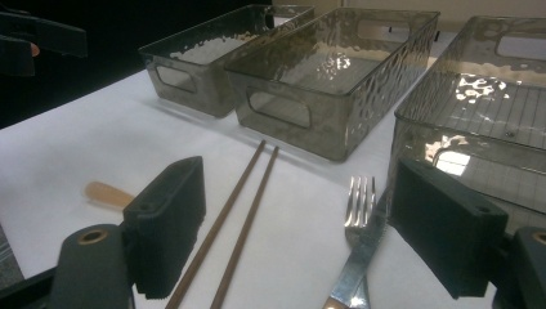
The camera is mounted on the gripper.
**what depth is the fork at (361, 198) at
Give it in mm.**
Relative to the camera, the fork at (361, 198) sits at a depth of 244 millimeters.

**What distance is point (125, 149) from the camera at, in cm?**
Relative to the camera, point (125, 149) sits at a depth of 34.9 centimeters.

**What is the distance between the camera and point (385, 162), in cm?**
In camera coordinates, point (385, 162) has a depth of 27.4 centimeters.

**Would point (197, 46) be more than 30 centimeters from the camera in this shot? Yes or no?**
yes

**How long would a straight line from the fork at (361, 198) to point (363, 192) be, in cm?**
The estimated distance from point (363, 192) to the fork at (361, 198) is 0.8 centimeters.

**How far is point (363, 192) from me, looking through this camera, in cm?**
Point (363, 192) sits 24.9 centimeters from the camera.

